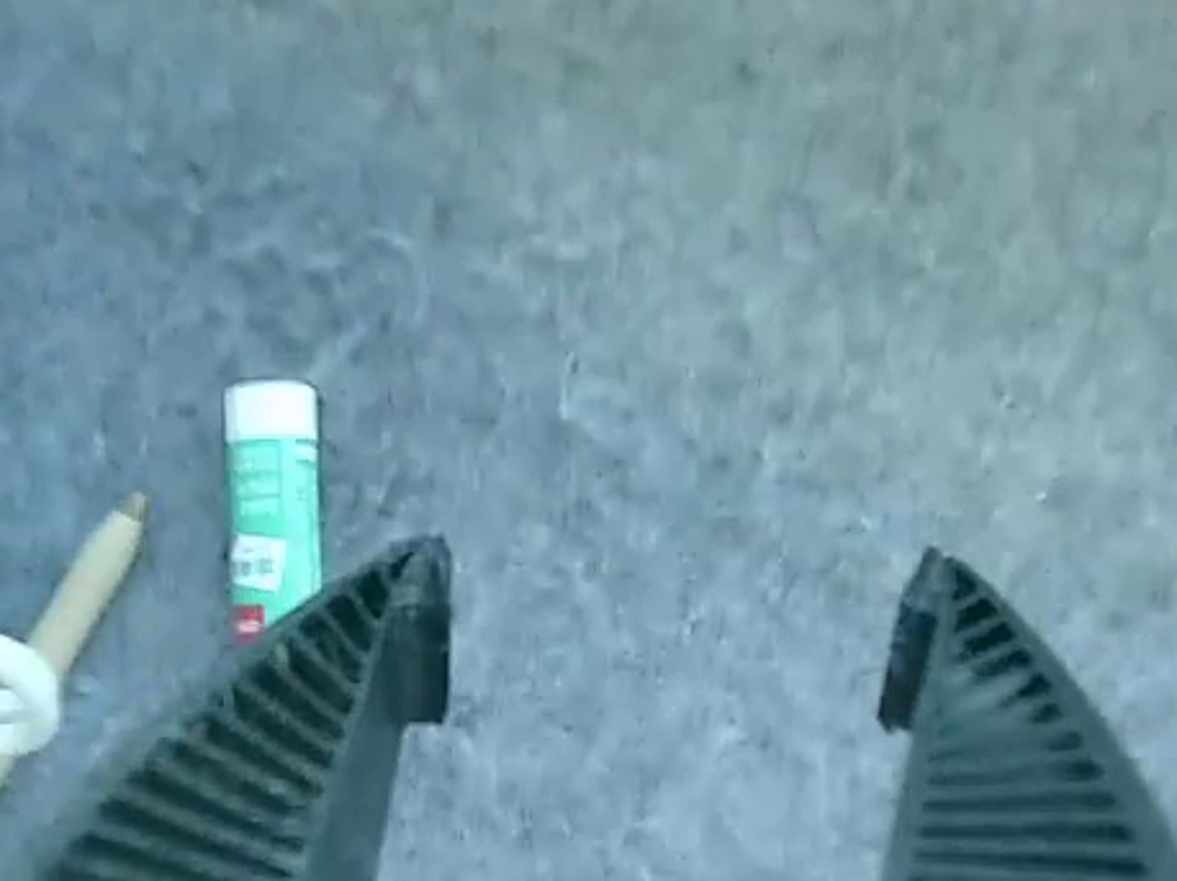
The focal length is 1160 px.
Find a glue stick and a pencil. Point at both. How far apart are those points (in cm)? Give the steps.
Glue stick: at (273, 504), depth ~ 24.7 cm
Pencil: at (88, 586), depth ~ 25.3 cm
Offset across the image ~ 4.6 cm
Depth offset = 25.3 - 24.7 = 0.6 cm
Straight-line distance = sqrt(offset across the image**2 + depth offset**2) = sqrt(4.6**2 + 0.6**2) = 4.6 cm
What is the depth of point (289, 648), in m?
0.109
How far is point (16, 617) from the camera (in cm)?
26.1
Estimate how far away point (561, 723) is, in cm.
25.2
